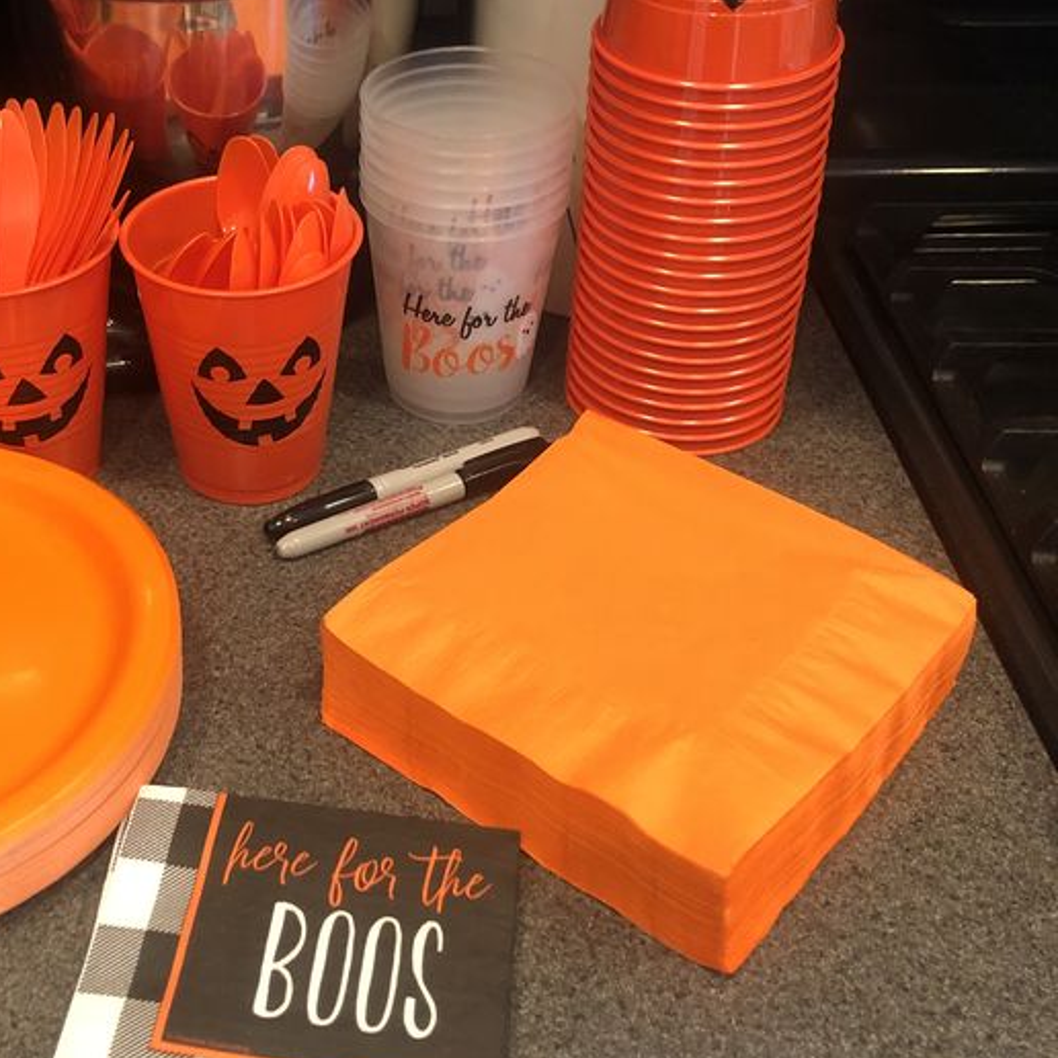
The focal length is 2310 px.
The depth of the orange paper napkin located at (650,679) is 77 centimeters.
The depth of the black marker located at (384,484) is 90 centimeters.
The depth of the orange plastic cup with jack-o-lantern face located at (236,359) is 86 centimeters.
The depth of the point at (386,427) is 96 centimeters.
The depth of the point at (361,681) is 79 centimeters.
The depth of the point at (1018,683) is 82 centimeters.
